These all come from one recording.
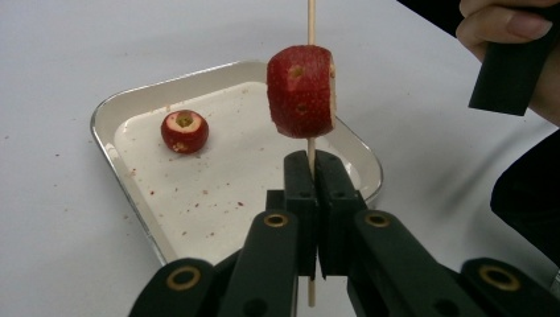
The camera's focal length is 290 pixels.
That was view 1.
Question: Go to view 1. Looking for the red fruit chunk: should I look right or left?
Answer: left

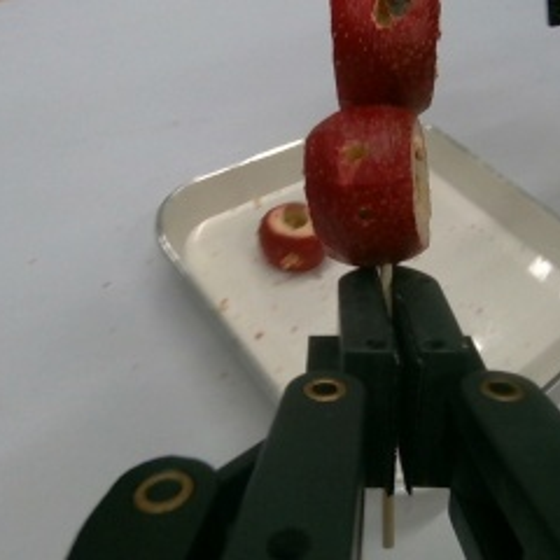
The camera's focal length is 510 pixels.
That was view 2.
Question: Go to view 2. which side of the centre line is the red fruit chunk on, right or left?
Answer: right

